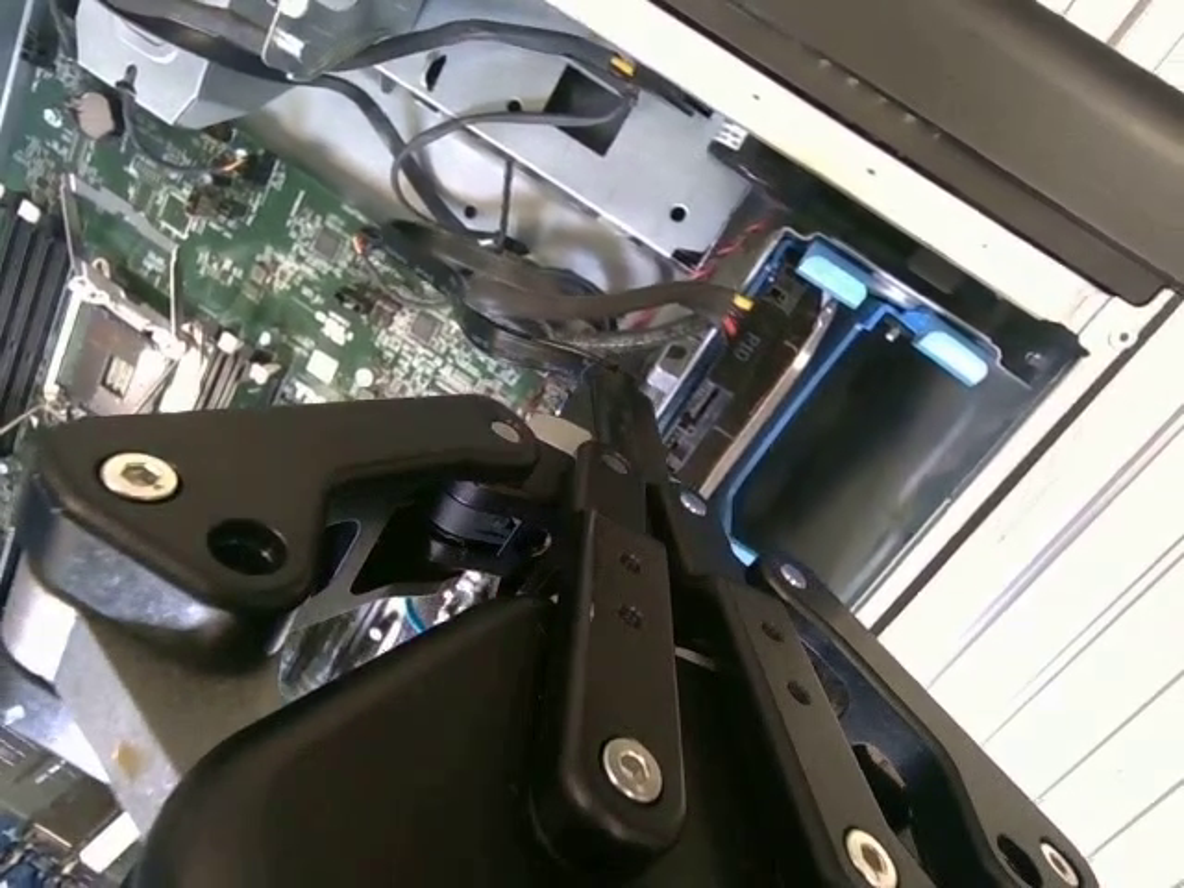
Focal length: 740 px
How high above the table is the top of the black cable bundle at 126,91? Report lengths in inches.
2.6in
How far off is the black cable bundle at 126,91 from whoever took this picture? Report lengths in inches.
10.2in
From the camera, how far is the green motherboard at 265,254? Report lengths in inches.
13.6in
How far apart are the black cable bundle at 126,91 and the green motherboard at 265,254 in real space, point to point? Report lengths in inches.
3.8in
